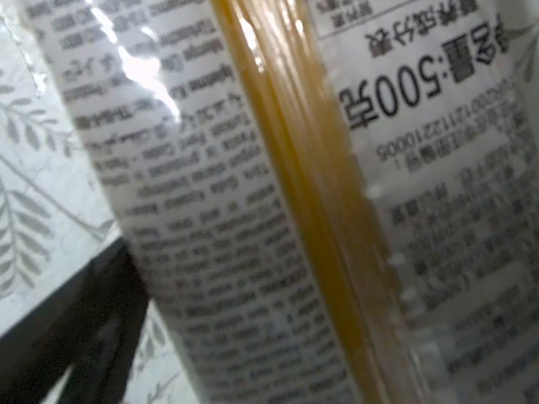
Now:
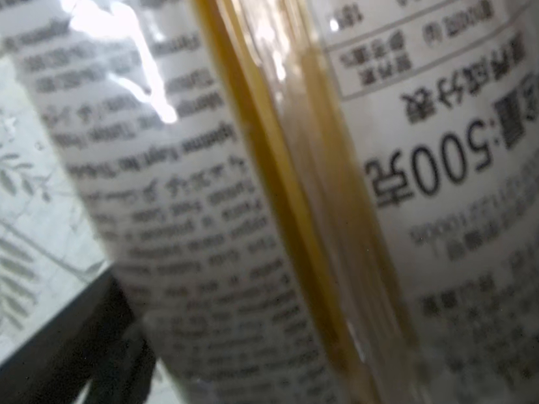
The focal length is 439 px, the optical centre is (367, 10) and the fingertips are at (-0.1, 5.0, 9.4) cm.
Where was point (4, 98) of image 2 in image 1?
[37, 56]
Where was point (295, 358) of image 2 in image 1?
[286, 278]
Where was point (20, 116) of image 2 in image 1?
[50, 73]
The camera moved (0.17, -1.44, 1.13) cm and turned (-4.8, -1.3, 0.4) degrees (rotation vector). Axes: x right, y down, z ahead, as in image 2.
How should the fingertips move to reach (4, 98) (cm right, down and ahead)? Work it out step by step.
Same point in image 1: (37, 56)
Lens distortion: small
Corrected for the turn = (37, 56) rotated by (4.8, 1.3, -0.4) degrees = (54, 21)
Disparity in y = 21 - 98 = -77 px
Pixels from centre = 21 - 10 = 11 px
Depth = (focal length * move down - pixels from centre * move ahead) / disparity = (439 * (-1.44) - 11 * 1.13) / (-77) = (-632.16 - 12.43) / (-77) = -644.59 / (-77) = 8.4 cm
Right of the camera = (x - centre x) * depth / focal length = (4 - 367) * 8.4 / 439 = -6.9 cm
Down from the camera = (y - centre y) * depth / focal length = (98 - 10) * 8.4 / 439 = 1.7 cm
Offset = (right, down, depth) - fingertips = (-6.9, 1.7, 8.4) - (-0.1, 5.0, 9.4) = (-6.8, -3.3, -1.0) cm
Between the fingers? no
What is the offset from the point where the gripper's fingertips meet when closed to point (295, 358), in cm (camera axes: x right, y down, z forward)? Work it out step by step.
Same point in image 1: (286, 278)
Lens distortion: small
Corrected for the turn = (286, 278) rotated by (4.8, 1.3, -0.4) degrees = (301, 229)
Disparity in y = 229 - 358 = -129 px
Pixels from centre = 229 - 10 = 219 px
Depth = (focal length * move down - pixels from centre * move ahead) / disparity = (439 * (-1.44) - 219 * 1.13) / (-129) = (-632.16 - 247.47) / (-129) = -879.63 / (-129) = 6.8 cm
Right of the camera ~ -1.1 cm
Down from the camera ~ 5.1 cm
Offset = (right, down, depth) - fingertips = (-1.1, 5.1, 6.8) - (-0.1, 5.0, 9.4) = (-1.0, 0.1, -2.6) cm
Between the fingers? maybe
